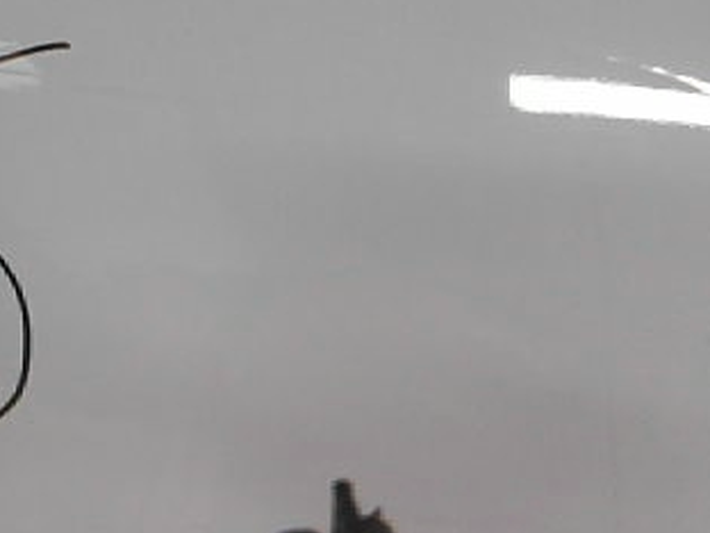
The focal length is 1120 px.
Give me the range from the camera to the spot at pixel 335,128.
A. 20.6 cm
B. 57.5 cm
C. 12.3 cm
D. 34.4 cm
D
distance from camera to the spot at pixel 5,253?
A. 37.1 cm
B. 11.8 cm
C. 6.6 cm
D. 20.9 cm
A
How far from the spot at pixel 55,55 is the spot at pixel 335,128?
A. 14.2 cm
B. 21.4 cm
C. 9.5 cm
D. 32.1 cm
C
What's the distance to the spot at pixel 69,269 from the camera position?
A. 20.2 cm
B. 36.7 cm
B
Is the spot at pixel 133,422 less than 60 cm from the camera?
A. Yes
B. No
A
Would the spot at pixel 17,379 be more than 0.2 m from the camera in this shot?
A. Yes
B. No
A
